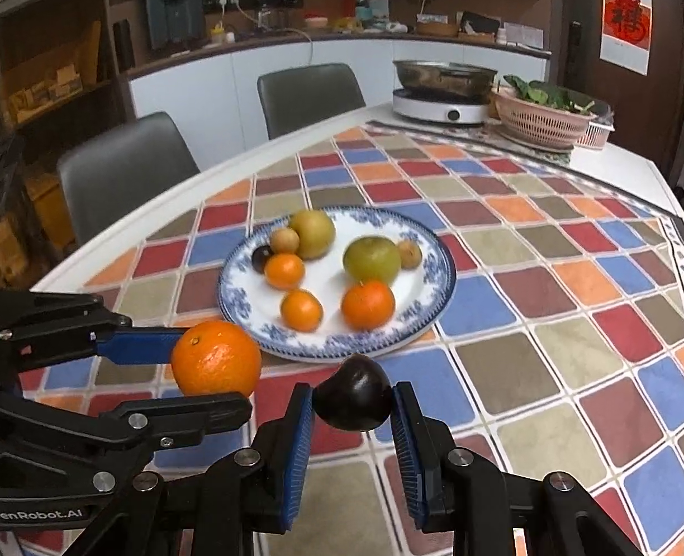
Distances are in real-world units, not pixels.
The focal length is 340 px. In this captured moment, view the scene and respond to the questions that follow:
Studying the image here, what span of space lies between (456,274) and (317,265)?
13.3 centimetres

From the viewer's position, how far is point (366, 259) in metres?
0.274

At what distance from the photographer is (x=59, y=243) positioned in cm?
84.1

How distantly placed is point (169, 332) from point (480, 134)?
2.488 feet

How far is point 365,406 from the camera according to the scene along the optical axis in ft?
0.346

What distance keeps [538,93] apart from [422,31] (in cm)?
141.5

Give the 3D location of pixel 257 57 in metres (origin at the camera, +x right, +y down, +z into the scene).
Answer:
(-0.319, -0.830, 1.073)

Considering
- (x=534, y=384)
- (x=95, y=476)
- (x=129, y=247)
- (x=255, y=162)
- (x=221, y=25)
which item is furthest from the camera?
(x=221, y=25)

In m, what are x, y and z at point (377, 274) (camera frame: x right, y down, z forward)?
(0.028, -0.003, 0.273)

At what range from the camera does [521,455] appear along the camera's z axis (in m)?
0.176

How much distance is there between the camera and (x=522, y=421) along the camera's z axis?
0.638 feet

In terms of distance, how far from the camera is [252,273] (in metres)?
0.323

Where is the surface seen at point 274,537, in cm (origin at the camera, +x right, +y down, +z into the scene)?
(-4.0, 14.4, 15.0)

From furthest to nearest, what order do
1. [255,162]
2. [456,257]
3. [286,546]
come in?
[255,162]
[456,257]
[286,546]

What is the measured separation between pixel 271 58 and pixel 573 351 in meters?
1.357

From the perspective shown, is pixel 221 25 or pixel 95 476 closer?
pixel 95 476

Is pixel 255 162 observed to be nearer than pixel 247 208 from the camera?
No

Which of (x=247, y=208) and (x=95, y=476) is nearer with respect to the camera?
(x=95, y=476)

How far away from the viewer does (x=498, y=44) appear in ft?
4.645

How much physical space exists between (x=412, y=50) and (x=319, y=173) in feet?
5.550

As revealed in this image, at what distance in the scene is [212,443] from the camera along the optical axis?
0.198m

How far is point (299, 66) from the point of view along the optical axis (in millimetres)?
1242

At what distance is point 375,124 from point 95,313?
2.440 feet
